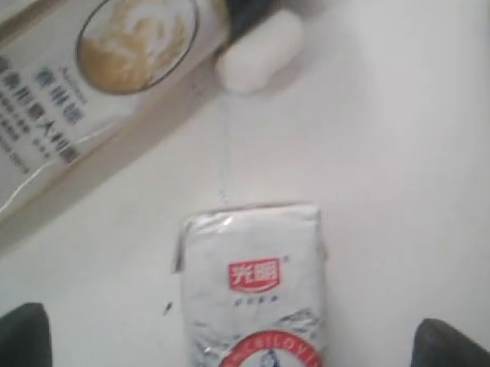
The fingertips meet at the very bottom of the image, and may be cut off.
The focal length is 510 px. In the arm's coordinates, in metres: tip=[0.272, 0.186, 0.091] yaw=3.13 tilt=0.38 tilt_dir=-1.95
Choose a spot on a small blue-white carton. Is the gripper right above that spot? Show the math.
Small blue-white carton: pixel (259, 340)
Spot straight below the gripper: (216, 318)
Error right in the picture ≈ 0.013 m
Error up in the picture ≈ -0.007 m
Picture right, in the arm's axes = (cos(yaw), sin(yaw)) = (cos(3.13), sin(3.13)) = (-1.000, 0.012)
Picture up, in the arm's axes = (-sin(yaw), cos(yaw)) = (-0.012, -1.000)
Move = error right × picture right + error up × picture up = 0.013 × (-1.000, 0.012) + (-0.007) × (-0.012, -1.000) = (-0.013, 0.007) m
New position = tip + move = (0.272, 0.186) + (-0.013, 0.007) = (0.259, 0.193) m
Length of the move = √((-0.013)² + 0.007²) = 0.015 m
Lined up (within 0.02 m)? 0.015 < 0.02, so yes
